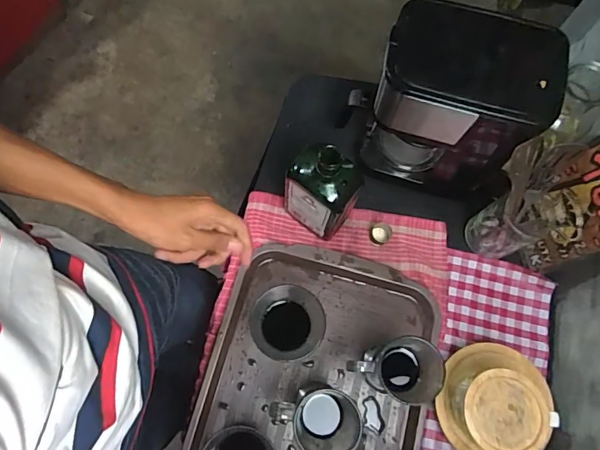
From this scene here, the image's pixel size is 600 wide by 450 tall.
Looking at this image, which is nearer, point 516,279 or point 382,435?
point 382,435

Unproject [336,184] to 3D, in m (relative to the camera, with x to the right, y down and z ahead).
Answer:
(0.043, -0.049, 0.537)

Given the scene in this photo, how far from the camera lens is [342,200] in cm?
55.6

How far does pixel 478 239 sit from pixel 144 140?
1.218 metres

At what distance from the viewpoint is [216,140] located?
1.550 meters

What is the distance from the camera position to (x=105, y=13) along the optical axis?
1.614 metres

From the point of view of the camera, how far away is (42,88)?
1.540 metres

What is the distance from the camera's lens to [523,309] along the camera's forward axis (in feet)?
2.291

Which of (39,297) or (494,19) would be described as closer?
(39,297)

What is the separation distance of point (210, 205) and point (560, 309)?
564 millimetres

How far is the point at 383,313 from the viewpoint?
0.677m

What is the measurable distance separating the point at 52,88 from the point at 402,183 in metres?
1.367

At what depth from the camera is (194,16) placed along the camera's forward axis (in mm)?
1695

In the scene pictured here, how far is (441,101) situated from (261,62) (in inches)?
53.11

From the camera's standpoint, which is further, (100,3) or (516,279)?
(100,3)

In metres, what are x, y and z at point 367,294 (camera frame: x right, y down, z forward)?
(0.101, 0.105, 0.682)

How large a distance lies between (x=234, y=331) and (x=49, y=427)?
1.044 ft

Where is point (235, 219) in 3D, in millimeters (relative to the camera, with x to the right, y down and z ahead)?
(-68, -7, 471)

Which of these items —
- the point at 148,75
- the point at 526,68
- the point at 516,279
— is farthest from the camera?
the point at 148,75

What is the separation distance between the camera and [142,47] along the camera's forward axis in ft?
5.298

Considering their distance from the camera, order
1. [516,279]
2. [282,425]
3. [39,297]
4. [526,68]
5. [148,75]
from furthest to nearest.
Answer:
1. [148,75]
2. [516,279]
3. [282,425]
4. [526,68]
5. [39,297]

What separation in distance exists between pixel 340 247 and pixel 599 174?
359 mm

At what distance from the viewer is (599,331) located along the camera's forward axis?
0.616m
